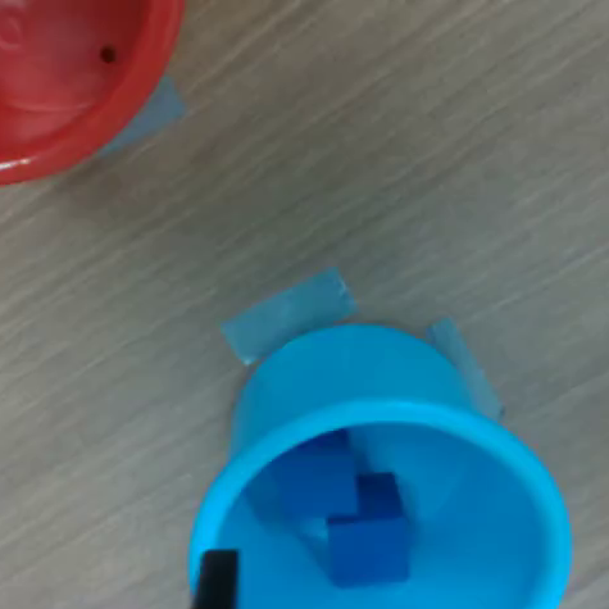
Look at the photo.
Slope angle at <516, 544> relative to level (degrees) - 85 deg
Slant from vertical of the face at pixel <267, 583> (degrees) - 8 deg
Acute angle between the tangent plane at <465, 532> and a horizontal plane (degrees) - 85 deg
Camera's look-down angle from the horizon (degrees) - 69 deg
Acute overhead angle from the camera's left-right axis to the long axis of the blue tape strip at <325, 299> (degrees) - 27 deg
